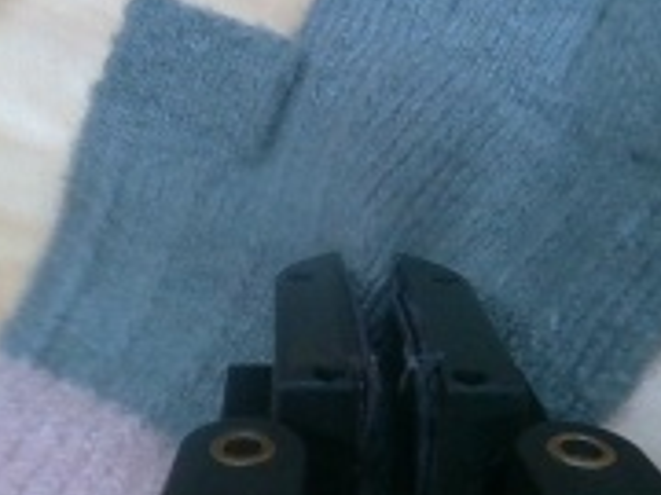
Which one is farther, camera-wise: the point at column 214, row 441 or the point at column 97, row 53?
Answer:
The point at column 97, row 53
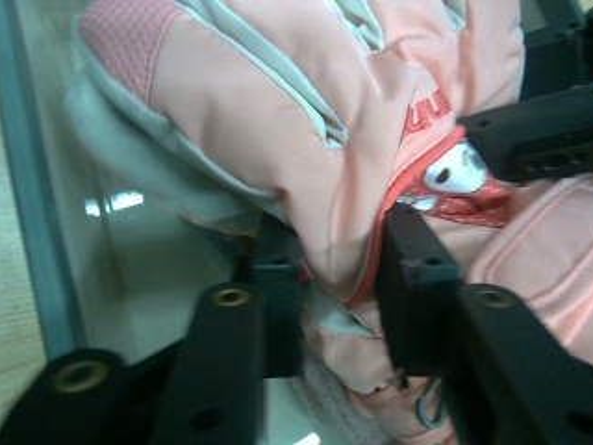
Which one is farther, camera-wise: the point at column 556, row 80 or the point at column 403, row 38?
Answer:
The point at column 556, row 80
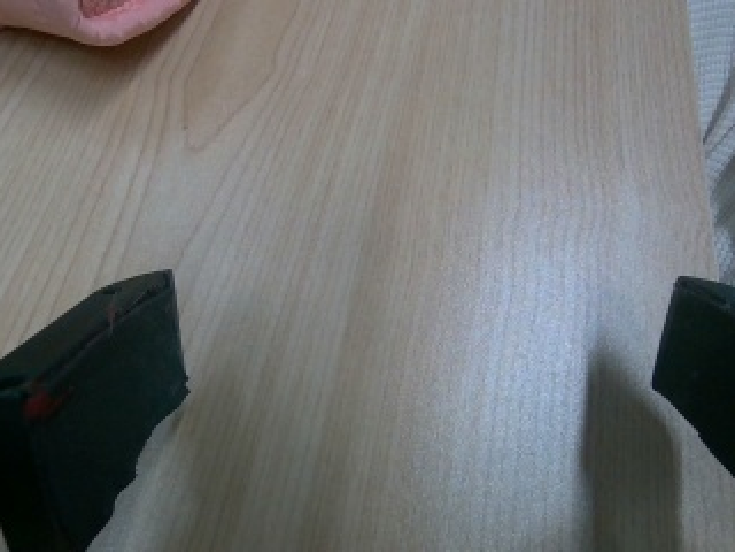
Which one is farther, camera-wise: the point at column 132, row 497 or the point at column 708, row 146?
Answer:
The point at column 708, row 146
